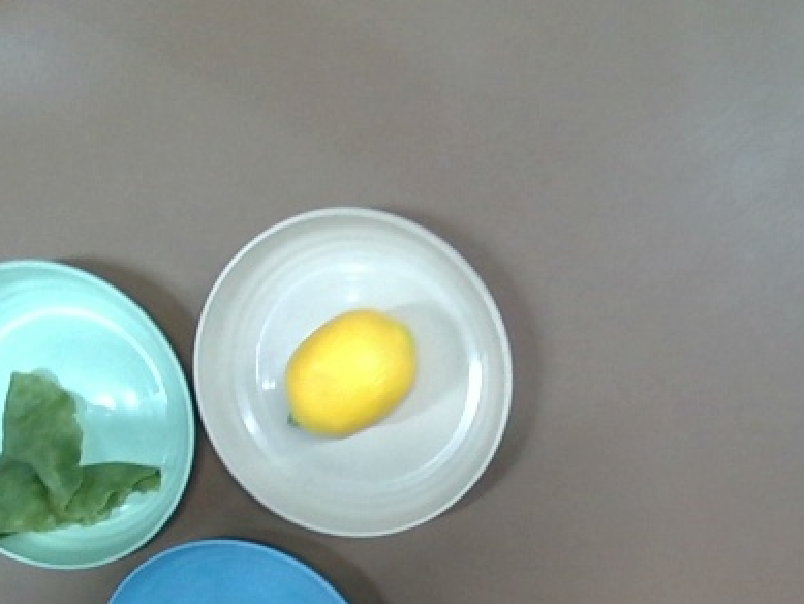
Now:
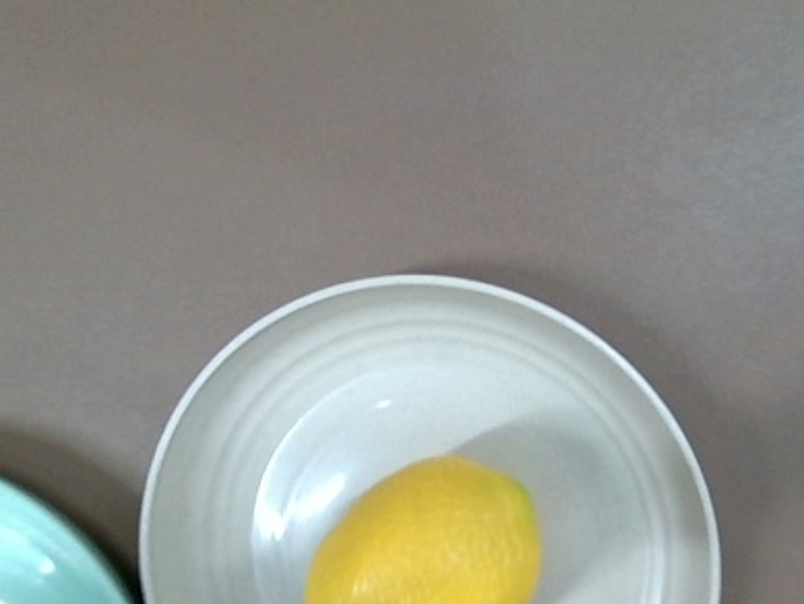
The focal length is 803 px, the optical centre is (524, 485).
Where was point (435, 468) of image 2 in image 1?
[362, 314]
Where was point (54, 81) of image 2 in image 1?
[182, 70]
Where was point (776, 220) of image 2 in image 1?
[569, 211]
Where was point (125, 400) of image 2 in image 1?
[194, 260]
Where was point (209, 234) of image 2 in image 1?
[258, 171]
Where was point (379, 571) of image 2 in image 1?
[324, 359]
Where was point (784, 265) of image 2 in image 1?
[571, 237]
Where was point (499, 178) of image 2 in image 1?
[424, 165]
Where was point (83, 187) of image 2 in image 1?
[189, 132]
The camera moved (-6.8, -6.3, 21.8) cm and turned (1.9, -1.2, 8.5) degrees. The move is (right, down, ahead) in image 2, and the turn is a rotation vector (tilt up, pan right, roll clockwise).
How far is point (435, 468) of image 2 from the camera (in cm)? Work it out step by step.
Match in image 1: (362, 314)
Lens distortion: small
Without the rotation = (362, 314) rotated by (-1.9, 1.2, -8.5) degrees = (359, 366)
Disparity in y = 366 − 468 = -102 px
Pixels from centre = 366 − 485 = -119 px
Depth = (focal length × move down − pixels from centre × move ahead) / disparity = (803 × (-6.3) − (-119) × 21.8) / (-102) = (-5058.9 − (-2594.2)) / (-102) = -2464.7 / (-102) = 24.2 cm
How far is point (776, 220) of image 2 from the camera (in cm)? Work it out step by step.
Match in image 1: (569, 211)
Lens distortion: small
Without the rotation = (569, 211) rotated by (-1.9, 1.2, -8.5) degrees = (547, 235)
Disparity in x = 547 − 776 = -229 px
Pixels from centre = 547 − 524 = 23 px
Depth = (focal length × move right − pixels from centre × move ahead) / disparity = (803 × (-6.8) − 23 × 21.8) / (-229) = (-5460.4 − 501.4) / (-229) = -5961.8 / (-229) = 26.0 cm
